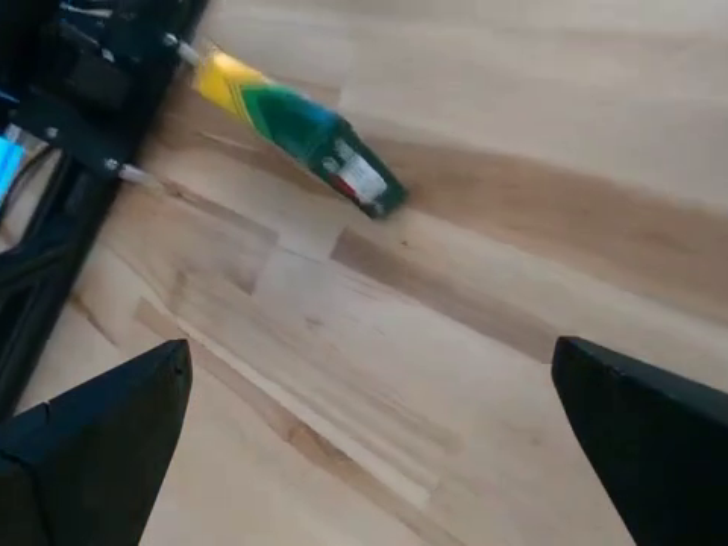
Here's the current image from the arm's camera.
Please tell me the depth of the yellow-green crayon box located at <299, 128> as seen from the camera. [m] The depth is 0.22 meters.
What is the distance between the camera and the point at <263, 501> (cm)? 27 centimeters, roughly.
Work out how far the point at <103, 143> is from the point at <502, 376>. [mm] It's about 336 millimeters.
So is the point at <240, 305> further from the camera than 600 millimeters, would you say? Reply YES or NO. NO
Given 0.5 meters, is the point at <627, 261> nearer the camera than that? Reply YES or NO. YES
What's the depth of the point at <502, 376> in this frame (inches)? The camera is 9 inches from the point at <502, 376>.
